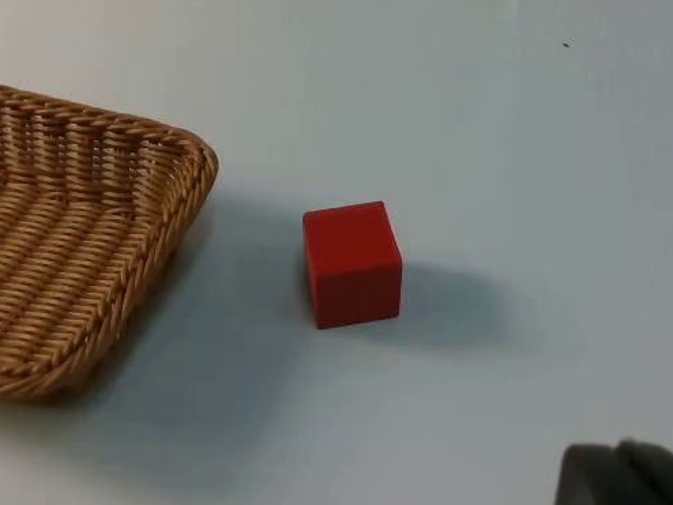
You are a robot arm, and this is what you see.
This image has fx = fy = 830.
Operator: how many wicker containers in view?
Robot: just one
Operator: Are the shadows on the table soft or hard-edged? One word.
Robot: Soft
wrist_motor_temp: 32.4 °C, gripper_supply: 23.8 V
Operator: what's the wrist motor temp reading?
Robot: 32.4 °C
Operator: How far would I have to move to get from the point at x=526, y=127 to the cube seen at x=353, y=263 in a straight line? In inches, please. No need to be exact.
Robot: 9 in
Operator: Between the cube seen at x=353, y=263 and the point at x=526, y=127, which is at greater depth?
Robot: The point at x=526, y=127
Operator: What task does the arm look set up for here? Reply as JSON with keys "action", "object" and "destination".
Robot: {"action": "pick and place", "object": "red cube", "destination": "wicker basket"}
